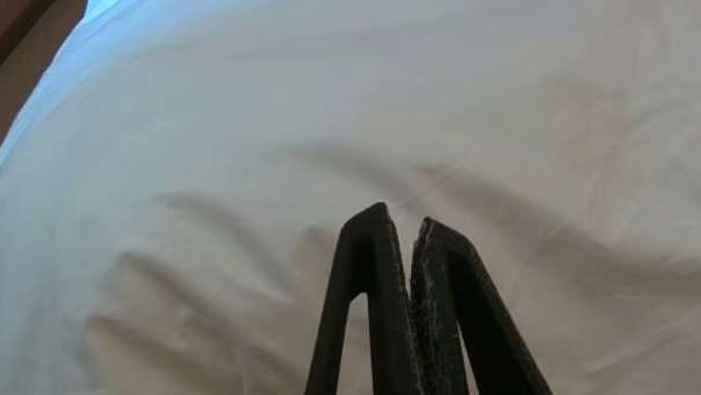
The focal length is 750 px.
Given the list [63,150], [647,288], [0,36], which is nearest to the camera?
[647,288]

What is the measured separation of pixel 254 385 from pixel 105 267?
0.10 metres

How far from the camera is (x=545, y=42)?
16.49 inches

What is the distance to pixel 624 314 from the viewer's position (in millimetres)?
372

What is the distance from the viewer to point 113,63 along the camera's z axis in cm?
49.4

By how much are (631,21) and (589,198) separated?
117 millimetres

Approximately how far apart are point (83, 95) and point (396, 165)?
0.23 meters

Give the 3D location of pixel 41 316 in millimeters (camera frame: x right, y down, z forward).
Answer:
(-167, 65, 406)

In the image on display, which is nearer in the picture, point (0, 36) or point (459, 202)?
point (459, 202)

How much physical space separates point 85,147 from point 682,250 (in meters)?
0.33

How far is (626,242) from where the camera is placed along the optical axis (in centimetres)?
36.4

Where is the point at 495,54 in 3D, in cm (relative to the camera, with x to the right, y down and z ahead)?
(7.9, -7.6, 41.8)

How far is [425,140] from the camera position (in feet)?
1.26

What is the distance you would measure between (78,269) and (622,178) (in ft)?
0.92

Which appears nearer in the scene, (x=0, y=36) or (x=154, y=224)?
(x=154, y=224)

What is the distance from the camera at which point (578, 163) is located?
0.38 meters

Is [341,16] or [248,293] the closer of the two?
[248,293]

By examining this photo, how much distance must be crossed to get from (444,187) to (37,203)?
243mm

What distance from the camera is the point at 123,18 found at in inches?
21.64

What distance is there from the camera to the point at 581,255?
0.37 meters

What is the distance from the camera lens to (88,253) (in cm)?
39.6

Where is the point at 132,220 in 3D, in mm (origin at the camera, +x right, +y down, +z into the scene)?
(-112, 13, 393)

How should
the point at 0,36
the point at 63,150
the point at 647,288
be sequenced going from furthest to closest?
the point at 0,36 > the point at 63,150 > the point at 647,288
